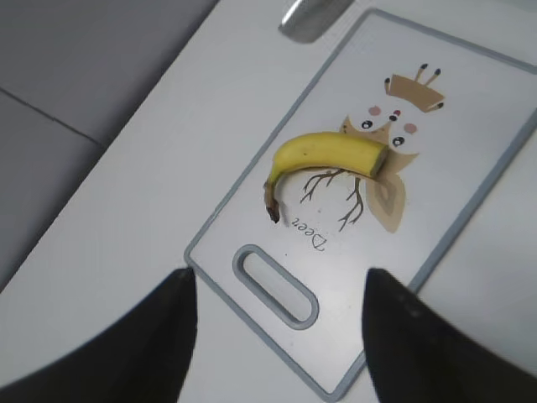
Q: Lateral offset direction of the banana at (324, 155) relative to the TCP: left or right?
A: right
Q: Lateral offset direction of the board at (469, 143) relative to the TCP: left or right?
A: right
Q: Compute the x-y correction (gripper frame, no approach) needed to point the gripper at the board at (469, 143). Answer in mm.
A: right by 183 mm, down by 25 mm
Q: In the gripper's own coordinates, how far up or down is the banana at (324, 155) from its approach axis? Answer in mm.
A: down by 42 mm
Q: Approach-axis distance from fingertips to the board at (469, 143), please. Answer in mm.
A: 280 mm
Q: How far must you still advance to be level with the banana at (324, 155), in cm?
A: 29.6 cm
